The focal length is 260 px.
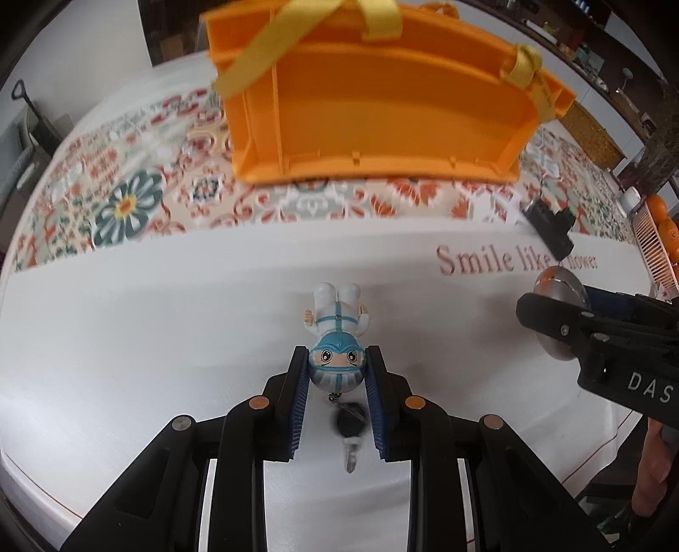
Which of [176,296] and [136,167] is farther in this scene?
[136,167]

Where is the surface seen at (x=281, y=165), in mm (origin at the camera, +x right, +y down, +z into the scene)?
(-40, -90, 172)

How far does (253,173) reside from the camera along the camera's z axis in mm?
181

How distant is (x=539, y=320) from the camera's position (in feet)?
0.342

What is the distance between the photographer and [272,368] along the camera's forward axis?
0.484ft

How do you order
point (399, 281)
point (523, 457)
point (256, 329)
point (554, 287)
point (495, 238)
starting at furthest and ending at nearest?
1. point (495, 238)
2. point (399, 281)
3. point (256, 329)
4. point (554, 287)
5. point (523, 457)

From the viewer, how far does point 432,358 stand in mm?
158

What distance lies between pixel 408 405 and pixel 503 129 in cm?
24.2

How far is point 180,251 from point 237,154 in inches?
3.65

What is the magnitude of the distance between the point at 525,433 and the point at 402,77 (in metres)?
0.271

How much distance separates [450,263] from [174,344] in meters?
0.205

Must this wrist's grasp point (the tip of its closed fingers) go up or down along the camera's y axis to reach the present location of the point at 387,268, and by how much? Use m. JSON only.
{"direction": "up", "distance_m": 0.049}

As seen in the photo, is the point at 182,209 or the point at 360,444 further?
the point at 182,209

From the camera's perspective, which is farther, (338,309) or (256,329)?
(256,329)

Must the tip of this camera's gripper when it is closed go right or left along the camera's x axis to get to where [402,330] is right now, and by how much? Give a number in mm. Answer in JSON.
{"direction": "right", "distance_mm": 43}

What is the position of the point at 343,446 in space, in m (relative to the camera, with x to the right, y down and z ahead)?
(0.004, 0.092, 0.134)

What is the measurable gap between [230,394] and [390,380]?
103 mm

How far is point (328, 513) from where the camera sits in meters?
0.116

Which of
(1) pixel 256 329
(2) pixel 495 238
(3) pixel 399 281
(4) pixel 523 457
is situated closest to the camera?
(4) pixel 523 457

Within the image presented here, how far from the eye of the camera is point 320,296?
0.408 ft

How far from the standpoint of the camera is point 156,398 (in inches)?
5.14

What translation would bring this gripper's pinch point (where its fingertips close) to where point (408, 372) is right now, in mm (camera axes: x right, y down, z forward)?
(46, 17, 23)

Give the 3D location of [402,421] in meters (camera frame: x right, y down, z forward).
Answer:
(0.020, 0.041, 0.071)

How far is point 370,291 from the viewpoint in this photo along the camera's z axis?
0.171m

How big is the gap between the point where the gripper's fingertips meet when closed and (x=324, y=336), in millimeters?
23

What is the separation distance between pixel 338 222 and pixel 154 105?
1.270ft

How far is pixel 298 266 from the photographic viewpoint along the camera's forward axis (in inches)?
6.83
